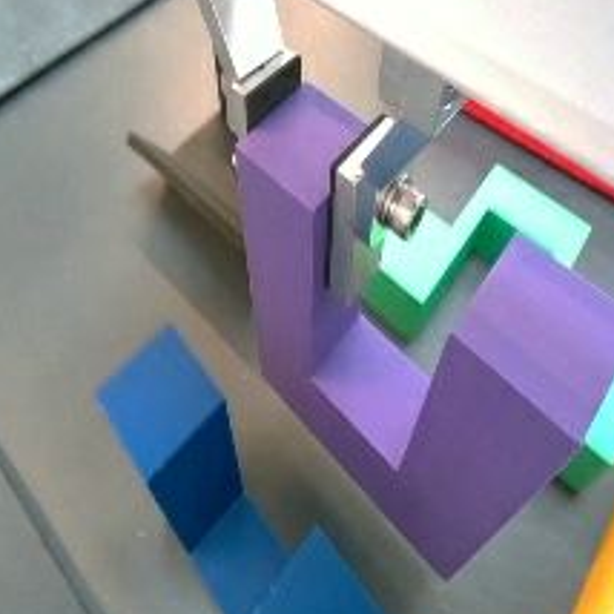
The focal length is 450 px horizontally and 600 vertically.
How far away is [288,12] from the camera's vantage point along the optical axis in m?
0.42

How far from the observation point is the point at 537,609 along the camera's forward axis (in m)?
0.21

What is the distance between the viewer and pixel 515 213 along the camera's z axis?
27.2cm

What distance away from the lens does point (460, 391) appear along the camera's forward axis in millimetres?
109

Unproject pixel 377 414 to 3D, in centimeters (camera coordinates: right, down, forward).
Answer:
(2.5, 3.0, 16.4)

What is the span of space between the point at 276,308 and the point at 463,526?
82 mm

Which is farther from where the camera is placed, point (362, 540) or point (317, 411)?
point (362, 540)

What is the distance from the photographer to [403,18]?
75 mm

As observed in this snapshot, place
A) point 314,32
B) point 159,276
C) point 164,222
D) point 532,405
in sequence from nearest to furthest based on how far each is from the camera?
point 532,405 → point 159,276 → point 164,222 → point 314,32

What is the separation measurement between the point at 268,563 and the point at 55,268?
0.690 feet

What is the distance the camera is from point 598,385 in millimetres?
95

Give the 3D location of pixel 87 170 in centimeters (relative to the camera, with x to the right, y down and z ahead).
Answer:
(-16.4, -7.6, 32.7)

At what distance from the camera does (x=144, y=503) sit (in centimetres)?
22.2

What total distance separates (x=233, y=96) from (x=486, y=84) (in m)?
0.08

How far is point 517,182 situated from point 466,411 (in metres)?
0.21

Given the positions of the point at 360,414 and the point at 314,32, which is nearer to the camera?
the point at 360,414

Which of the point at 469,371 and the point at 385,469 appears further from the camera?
the point at 385,469

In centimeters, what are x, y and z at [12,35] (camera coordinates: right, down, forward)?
(-24.4, -16.9, 36.3)

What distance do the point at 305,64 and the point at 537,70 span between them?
13.78 inches

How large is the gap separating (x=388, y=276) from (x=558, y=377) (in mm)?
157

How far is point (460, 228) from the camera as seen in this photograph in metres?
0.27

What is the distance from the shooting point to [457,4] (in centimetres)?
6.8

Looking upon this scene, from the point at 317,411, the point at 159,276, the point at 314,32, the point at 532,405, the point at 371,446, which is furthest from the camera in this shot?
the point at 314,32
